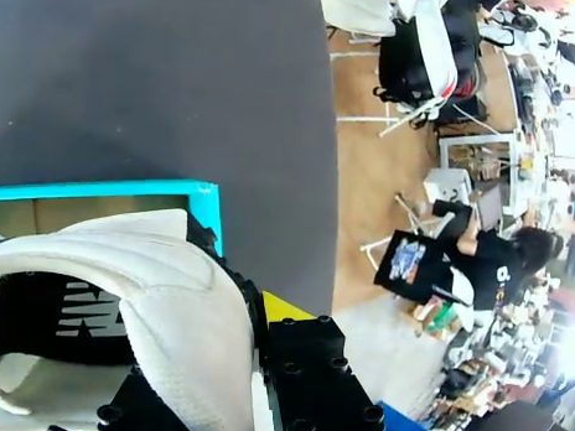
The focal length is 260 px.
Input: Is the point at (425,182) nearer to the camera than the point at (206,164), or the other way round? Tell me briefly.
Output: The point at (206,164) is nearer the lens.
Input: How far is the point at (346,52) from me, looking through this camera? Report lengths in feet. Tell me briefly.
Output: Maybe 4.4 ft.
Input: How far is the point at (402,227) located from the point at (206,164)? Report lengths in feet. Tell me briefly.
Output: Approximately 5.6 ft.
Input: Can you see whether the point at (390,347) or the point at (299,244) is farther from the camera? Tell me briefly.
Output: I think the point at (390,347).
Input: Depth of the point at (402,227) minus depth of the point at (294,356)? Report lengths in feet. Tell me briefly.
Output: Around 5.5 ft deeper.
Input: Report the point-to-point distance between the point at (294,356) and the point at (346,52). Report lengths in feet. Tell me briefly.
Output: roughly 5.5 ft
